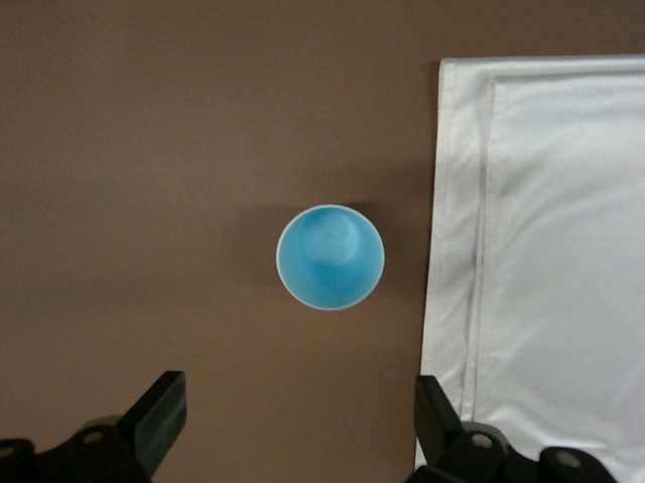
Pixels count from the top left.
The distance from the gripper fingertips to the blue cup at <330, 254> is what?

It measures 20.3 cm.

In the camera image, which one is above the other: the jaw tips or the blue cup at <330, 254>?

The blue cup at <330, 254> appears above the jaw tips in the camera image.

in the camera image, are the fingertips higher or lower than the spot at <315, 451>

The fingertips are higher in the camera image.

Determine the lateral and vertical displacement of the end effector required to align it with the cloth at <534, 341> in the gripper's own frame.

It's 20.9 cm right and 4.7 cm down.

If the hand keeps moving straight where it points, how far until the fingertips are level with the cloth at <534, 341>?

20.3 cm.

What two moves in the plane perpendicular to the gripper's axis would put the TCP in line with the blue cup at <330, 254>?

Shift 1.4 cm right and 3.7 cm up.

